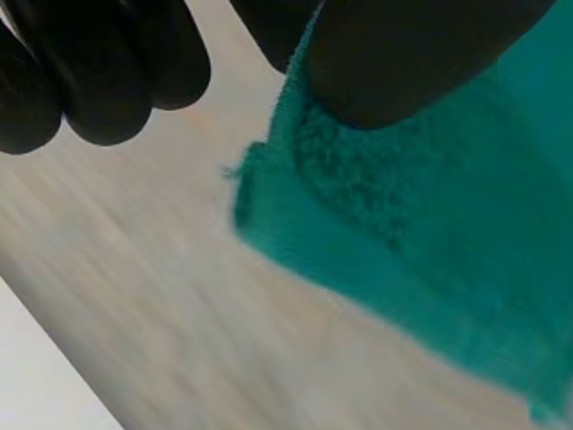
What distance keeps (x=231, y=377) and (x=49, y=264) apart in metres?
0.183

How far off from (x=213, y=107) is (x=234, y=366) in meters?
0.209

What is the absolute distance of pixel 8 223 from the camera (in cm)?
60.0

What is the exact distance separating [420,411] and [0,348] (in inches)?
13.51

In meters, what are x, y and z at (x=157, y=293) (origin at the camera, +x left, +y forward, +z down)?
(0.107, 0.580, 0.065)

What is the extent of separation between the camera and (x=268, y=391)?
1.853 feet

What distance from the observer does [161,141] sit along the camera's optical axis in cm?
58.1

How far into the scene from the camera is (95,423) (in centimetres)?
58.4

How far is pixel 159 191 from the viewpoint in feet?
1.905

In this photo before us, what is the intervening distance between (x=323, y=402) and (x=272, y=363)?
4.8 centimetres

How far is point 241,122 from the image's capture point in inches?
22.33

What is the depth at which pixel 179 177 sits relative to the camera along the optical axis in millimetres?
578

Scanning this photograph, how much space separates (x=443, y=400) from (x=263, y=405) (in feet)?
0.441

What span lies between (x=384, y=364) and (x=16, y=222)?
0.330 metres

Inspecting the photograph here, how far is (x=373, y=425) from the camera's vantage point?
1.819 ft

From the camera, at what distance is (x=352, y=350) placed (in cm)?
55.7

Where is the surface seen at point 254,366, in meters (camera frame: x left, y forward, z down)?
(0.027, 0.566, 0.119)

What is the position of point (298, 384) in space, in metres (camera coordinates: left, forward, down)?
(-0.008, 0.562, 0.130)
